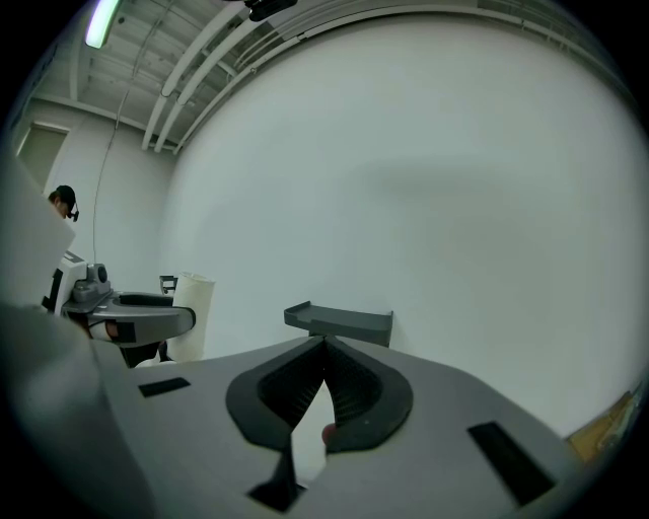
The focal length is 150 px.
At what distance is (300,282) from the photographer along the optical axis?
335 mm

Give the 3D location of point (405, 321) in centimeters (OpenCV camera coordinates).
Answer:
(14.1, 10.8, 23.7)

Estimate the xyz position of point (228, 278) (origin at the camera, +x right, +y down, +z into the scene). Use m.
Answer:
(-0.319, 0.063, 0.466)

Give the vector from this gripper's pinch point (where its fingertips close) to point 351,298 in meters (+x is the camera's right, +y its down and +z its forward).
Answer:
(0.059, 0.021, 0.176)

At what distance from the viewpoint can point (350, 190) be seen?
28.9 cm

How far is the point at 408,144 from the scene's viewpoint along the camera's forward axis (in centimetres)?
23.8

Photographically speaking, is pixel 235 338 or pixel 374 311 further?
pixel 235 338

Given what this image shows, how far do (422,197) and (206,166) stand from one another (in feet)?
3.307

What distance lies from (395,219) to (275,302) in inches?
12.97

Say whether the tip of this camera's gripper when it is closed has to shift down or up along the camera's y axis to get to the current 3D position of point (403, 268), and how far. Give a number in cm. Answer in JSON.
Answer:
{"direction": "up", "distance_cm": 3.8}

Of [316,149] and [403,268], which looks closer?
[403,268]

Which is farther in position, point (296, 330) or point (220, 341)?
point (220, 341)

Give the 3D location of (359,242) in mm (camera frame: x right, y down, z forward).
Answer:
(66, -31, 280)

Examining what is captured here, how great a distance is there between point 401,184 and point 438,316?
24.0 centimetres

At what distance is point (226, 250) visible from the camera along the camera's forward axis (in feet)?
1.563

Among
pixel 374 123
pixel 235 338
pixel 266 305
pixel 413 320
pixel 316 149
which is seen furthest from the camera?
pixel 235 338

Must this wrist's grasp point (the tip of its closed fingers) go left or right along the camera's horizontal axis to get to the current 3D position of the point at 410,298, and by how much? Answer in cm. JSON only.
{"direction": "right", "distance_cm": 15.3}

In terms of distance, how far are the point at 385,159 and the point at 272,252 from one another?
0.331 meters

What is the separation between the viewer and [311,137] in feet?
1.108

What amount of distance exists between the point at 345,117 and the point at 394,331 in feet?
1.617

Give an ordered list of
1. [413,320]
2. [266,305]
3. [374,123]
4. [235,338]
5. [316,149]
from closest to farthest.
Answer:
[413,320] < [374,123] < [316,149] < [266,305] < [235,338]

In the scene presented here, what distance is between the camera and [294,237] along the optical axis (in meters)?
0.346

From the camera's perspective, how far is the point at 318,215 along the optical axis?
31.9cm

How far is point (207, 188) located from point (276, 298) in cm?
67.5

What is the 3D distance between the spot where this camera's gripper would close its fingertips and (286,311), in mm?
163

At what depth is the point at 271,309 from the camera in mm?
378

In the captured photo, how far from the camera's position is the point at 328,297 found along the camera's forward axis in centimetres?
30.5
